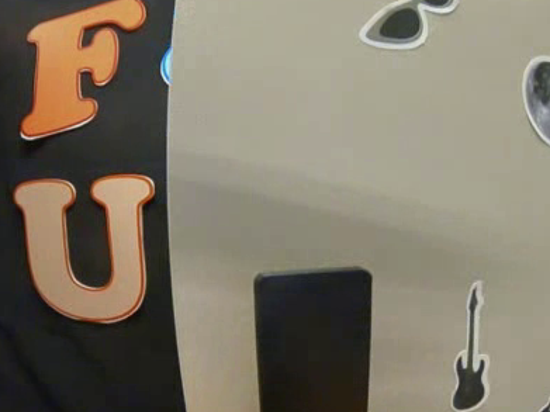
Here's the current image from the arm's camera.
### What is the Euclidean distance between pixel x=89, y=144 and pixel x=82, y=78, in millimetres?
About 144 mm, straight-line.

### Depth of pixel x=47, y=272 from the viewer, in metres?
It's 0.782 m away.

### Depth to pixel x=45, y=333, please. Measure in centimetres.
79.0 cm.

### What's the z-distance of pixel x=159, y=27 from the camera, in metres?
Depth: 0.736 m.

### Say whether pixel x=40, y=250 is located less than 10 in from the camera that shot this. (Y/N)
N

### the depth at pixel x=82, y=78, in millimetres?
That's 759 mm.

